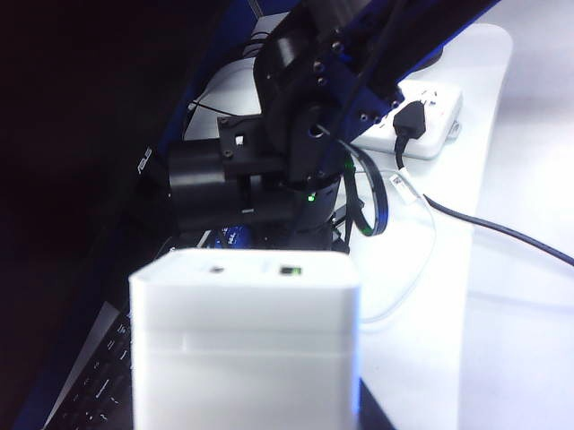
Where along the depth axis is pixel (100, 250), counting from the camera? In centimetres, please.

38.4 centimetres

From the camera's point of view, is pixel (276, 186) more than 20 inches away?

no

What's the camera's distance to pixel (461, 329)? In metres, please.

0.364 metres

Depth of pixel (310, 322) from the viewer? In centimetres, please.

7.2 centimetres

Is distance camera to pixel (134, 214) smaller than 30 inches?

yes

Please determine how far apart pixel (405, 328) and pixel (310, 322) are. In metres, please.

0.334 metres

